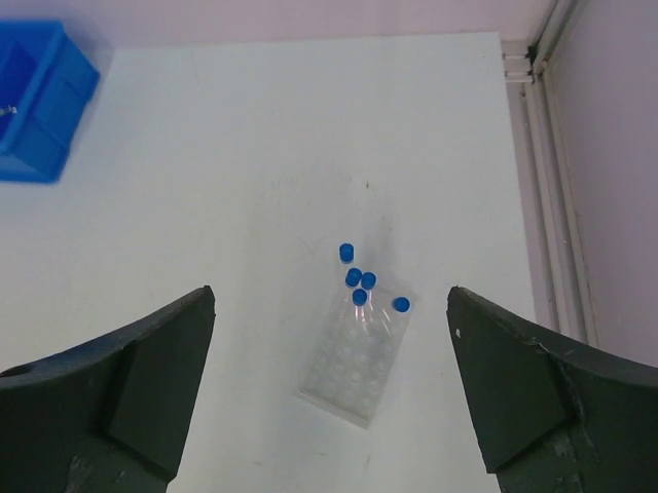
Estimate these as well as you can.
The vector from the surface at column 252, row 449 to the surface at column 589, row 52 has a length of 56.1 centimeters.
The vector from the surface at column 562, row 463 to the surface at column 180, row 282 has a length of 43.3 centimeters.
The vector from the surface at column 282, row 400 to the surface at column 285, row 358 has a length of 4.0 centimeters.
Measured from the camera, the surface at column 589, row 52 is 45.3 centimeters away.
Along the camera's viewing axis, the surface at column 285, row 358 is 40.9 centimeters out.
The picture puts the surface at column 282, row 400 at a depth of 39.5 centimeters.
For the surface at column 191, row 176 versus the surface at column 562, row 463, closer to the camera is the surface at column 562, row 463.
